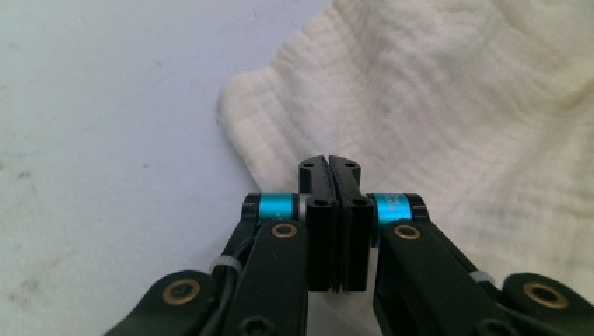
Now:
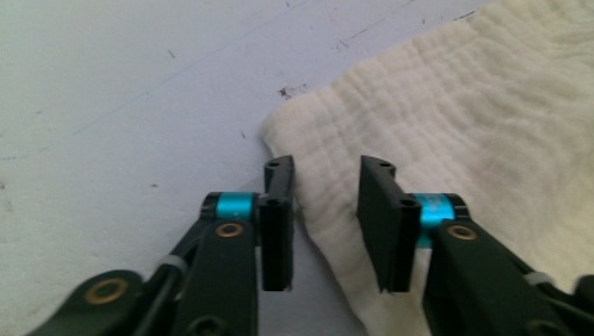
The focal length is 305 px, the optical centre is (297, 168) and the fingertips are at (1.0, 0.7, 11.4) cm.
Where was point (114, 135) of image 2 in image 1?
[114, 129]
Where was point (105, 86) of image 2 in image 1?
[106, 91]
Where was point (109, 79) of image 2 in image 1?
[110, 86]
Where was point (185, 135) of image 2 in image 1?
[170, 125]
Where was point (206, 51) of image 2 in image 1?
[188, 58]
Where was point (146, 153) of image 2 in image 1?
[139, 142]
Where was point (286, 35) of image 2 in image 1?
[254, 40]
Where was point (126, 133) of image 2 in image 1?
[124, 127]
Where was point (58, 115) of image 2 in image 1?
[69, 116]
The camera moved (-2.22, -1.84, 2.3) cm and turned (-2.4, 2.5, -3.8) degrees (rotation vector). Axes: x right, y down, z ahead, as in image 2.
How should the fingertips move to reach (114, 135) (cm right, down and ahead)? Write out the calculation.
In image 1: (114, 129)
Lens distortion: small
Corrected for the turn = (114, 129) rotated by (2.4, -2.5, 3.8) degrees = (98, 102)
Disparity in y = 102 - 135 = -33 px
Pixels from centre = 102 - 168 = -66 px
Depth = (focal length * move down - pixels from centre * move ahead) / disparity = (305 * (-1.84) - (-66) * 2.3) / (-33) = (-561.2 - (-151.8)) / (-33) = -409.4 / (-33) = 12.4 cm
Right of the camera = (x - centre x) * depth / focal length = (114 - 297) * 12.4 / 305 = -7.4 cm
Down from the camera = (y - centre y) * depth / focal length = (135 - 168) * 12.4 / 305 = -1.3 cm
From the fingertips = (right, down, depth) - fingertips = (-7.4, -1.3, 12.4) - (1.0, 0.7, 11.4) = (-8.4, -2.0, 1.0) cm
Between the fingers? no
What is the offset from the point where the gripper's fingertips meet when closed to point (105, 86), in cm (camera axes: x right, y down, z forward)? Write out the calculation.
In image 1: (106, 91)
Lens distortion: small
Corrected for the turn = (106, 91) rotated by (2.4, -2.5, 3.8) degrees = (91, 61)
Disparity in y = 61 - 86 = -25 px
Pixels from centre = 61 - 168 = -107 px
Depth = (focal length * move down - pixels from centre * move ahead) / disparity = (305 * (-1.84) - (-107) * 2.3) / (-25) = (-561.2 - (-246.1)) / (-25) = -315.1 / (-25) = 12.6 cm
Right of the camera = (x - centre x) * depth / focal length = (105 - 297) * 12.6 / 305 = -7.9 cm
Down from the camera = (y - centre y) * depth / focal length = (86 - 168) * 12.6 / 305 = -3.4 cm
From the fingertips = (right, down, depth) - fingertips = (-7.9, -3.4, 12.6) - (1.0, 0.7, 11.4) = (-8.9, -4.1, 1.2) cm
Between the fingers? no
